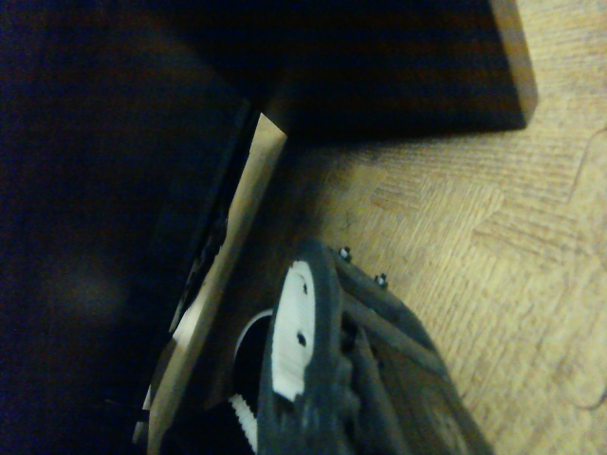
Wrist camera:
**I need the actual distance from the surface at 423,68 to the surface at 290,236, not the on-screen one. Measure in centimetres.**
about 13.9 centimetres

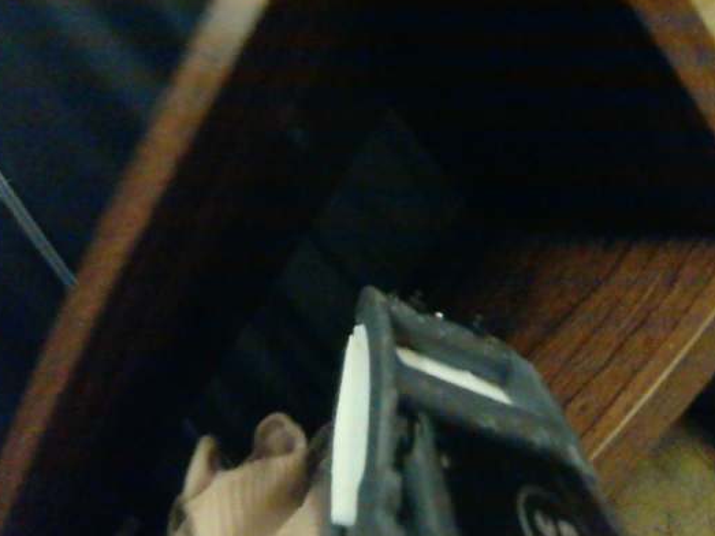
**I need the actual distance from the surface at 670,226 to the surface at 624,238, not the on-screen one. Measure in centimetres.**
about 2.1 centimetres

